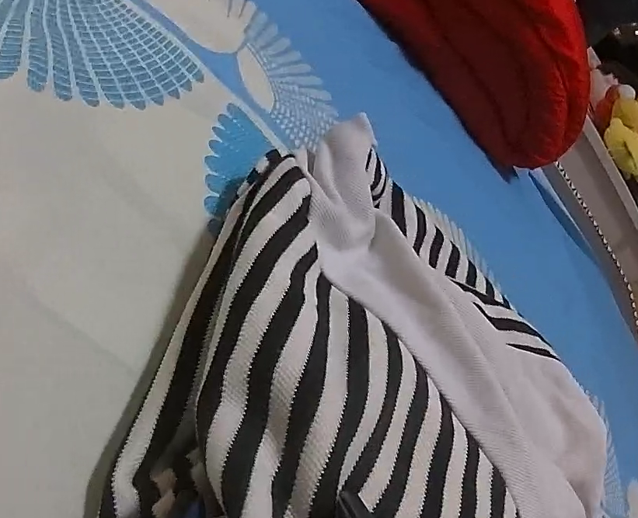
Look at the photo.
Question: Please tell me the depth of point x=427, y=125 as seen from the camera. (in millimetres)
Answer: 658

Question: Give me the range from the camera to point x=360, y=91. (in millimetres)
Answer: 545

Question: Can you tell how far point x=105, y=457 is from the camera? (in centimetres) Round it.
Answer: 18

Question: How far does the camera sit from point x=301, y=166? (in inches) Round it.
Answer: 10

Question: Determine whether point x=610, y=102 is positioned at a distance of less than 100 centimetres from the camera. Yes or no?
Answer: No

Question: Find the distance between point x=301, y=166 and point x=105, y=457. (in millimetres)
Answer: 148

